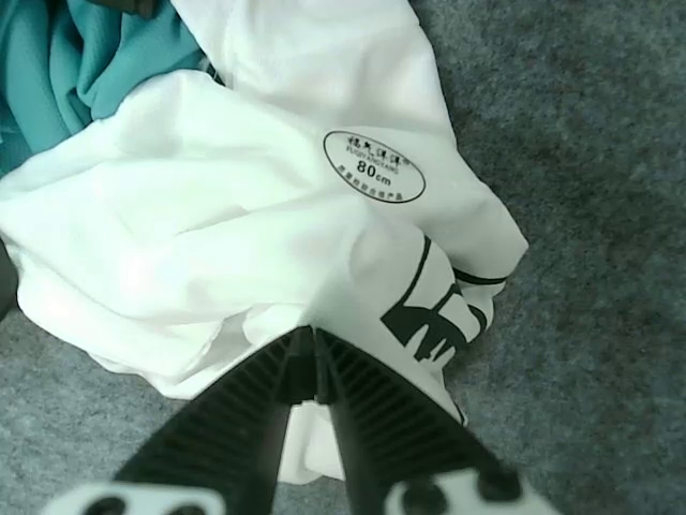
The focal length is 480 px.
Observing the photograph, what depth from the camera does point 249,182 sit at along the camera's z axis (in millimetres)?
135

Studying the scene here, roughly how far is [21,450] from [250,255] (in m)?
0.173

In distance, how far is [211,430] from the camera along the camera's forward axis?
9.0 cm

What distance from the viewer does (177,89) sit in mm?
148

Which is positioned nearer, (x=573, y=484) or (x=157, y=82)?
(x=157, y=82)

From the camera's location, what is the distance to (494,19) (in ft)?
0.588

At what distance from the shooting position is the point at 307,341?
119mm

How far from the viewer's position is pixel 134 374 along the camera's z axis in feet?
0.697

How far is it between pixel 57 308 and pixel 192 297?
6.2 centimetres

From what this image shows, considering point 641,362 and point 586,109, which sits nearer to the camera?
point 586,109

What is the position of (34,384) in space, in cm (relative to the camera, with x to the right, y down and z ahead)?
(-13.6, 5.5, 21.4)

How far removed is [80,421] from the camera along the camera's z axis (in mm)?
217

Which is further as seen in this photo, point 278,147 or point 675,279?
point 675,279

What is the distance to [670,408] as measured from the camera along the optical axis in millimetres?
221

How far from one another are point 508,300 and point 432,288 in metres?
0.080

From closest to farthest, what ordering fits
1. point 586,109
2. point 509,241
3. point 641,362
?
point 509,241, point 586,109, point 641,362

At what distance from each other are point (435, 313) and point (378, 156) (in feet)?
0.166

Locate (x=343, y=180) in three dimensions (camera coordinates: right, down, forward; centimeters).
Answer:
(0.0, -2.1, 13.1)

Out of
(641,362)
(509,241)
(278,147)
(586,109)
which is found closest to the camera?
(278,147)

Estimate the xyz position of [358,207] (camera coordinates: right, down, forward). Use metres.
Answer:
(0.004, -0.013, 0.125)

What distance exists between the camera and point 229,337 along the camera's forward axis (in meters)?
0.169

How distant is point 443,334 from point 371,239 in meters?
0.050

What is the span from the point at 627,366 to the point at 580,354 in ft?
0.074
